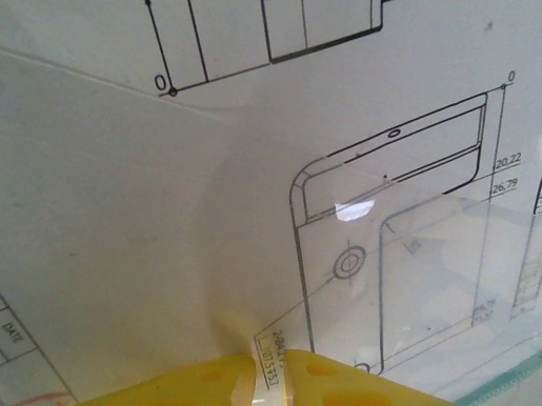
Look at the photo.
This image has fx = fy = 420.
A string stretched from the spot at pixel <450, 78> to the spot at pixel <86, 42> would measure 70 mm.
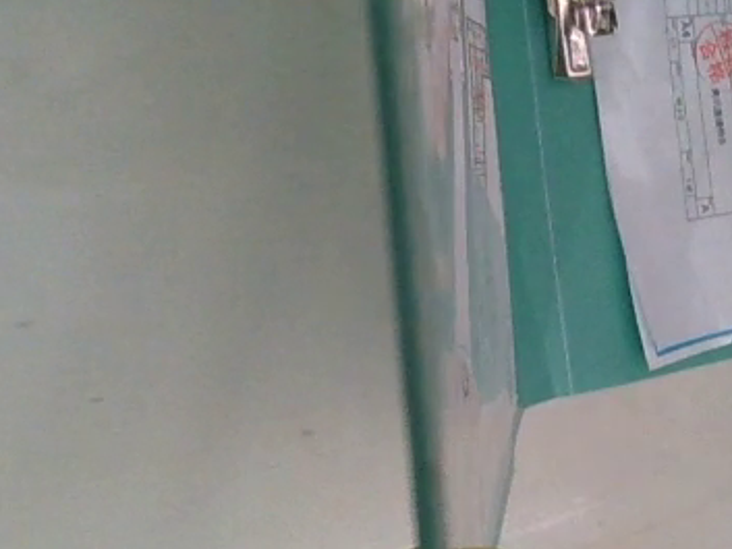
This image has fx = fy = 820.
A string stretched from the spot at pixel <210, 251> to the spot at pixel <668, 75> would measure 164 mm.
